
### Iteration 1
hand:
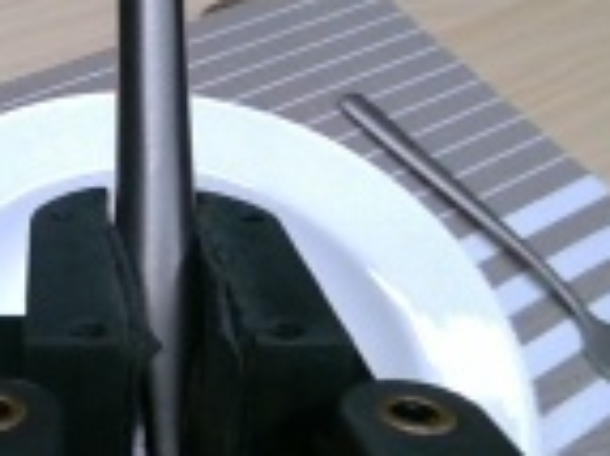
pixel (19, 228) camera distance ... 0.296 m

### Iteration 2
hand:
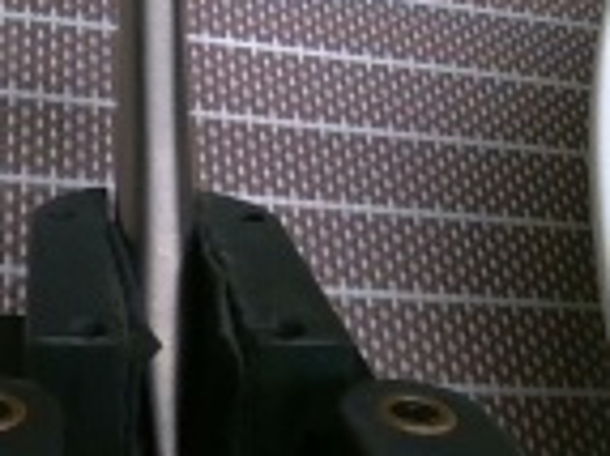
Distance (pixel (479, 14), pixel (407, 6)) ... 0.014 m
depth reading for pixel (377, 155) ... 0.141 m
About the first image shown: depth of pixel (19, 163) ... 0.301 m
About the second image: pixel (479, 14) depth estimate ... 0.163 m
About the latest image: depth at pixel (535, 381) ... 0.136 m
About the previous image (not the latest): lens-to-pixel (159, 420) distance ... 0.091 m
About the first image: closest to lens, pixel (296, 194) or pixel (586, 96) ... pixel (296, 194)
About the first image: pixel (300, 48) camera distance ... 0.428 m
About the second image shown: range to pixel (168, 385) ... 0.088 m
